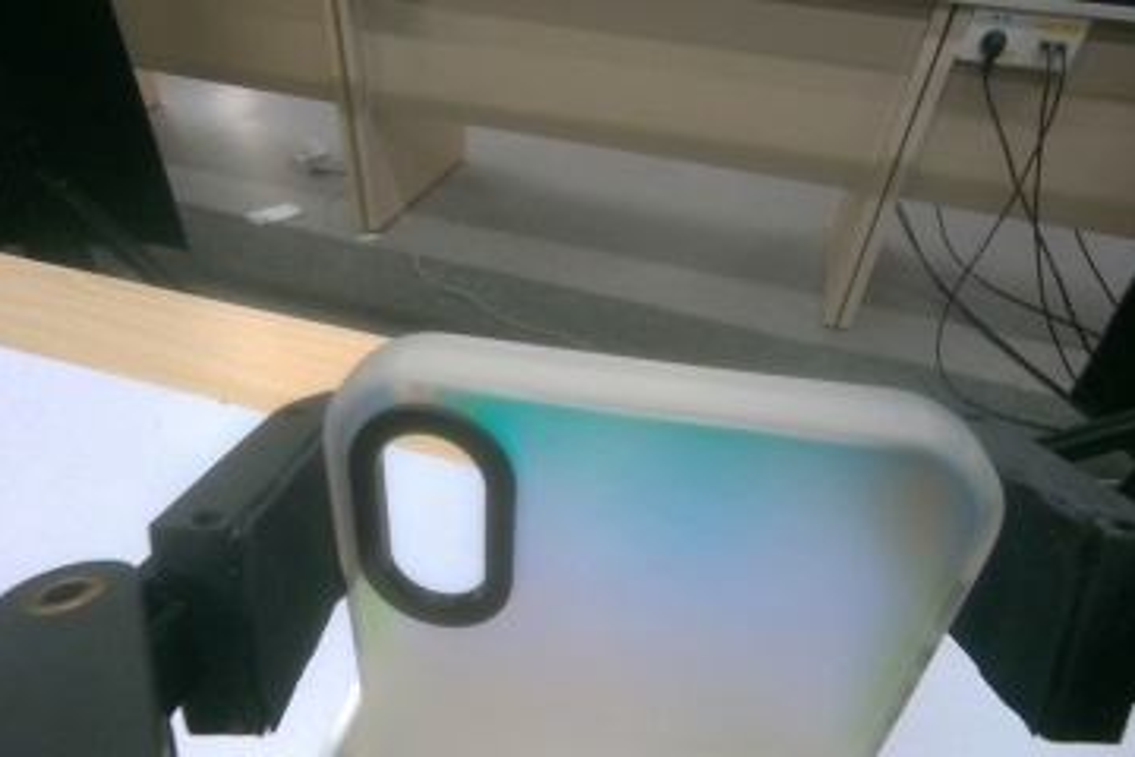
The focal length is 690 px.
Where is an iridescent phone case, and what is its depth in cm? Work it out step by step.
Location: (742, 518)
Edge pixels: (342, 545), (991, 545)
Size in the image = 991 − 342 = 649 px
Actual size ≈ 7.4 cm
Distance = focal length × actual size ÷ size in the image = 690 × 7.4 ÷ 649 = 7.9 cm
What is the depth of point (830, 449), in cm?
7.0
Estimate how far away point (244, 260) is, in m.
1.667
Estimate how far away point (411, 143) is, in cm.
185.3
